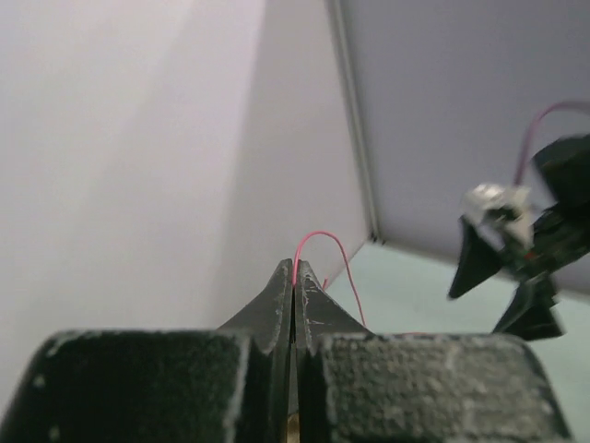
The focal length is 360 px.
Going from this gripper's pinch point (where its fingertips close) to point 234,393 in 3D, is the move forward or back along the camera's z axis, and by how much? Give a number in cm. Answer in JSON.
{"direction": "back", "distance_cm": 11.4}

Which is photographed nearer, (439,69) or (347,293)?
(439,69)

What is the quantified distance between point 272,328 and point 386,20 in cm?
82.5

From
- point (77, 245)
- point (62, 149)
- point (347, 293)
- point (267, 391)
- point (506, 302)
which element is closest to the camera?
point (267, 391)

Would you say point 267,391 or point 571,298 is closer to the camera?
point 267,391

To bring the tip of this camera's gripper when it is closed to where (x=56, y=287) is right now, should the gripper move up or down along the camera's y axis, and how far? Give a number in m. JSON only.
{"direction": "down", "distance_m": 0.068}

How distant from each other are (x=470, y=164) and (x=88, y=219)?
768 mm

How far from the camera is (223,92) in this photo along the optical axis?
0.622 metres

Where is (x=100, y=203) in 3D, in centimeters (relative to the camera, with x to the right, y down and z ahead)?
(-27.7, -2.9, 50.3)

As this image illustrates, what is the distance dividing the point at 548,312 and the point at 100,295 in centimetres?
58.2

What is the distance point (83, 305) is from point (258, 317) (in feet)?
1.747

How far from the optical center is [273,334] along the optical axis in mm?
76

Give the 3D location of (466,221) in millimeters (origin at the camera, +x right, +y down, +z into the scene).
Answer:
(212, -4, 452)

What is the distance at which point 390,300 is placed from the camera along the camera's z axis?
35.66 inches

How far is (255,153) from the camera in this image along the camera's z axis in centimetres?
71.2

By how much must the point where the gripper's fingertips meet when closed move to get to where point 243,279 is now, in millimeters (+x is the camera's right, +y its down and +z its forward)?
(-112, 98, 607)

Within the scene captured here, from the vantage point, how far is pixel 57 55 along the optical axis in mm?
422

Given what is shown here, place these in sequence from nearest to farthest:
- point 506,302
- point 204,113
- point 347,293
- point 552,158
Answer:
point 552,158
point 204,113
point 506,302
point 347,293

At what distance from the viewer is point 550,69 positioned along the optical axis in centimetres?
62.3

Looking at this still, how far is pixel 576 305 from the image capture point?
0.765 meters

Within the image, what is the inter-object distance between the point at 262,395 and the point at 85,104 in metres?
0.520

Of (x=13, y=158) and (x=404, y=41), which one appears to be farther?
(x=404, y=41)

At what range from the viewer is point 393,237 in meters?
1.118

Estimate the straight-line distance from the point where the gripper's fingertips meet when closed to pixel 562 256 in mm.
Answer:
375

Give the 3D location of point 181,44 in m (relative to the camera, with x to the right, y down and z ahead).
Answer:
(-0.177, -0.271, 0.540)

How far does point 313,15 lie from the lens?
2.483 ft
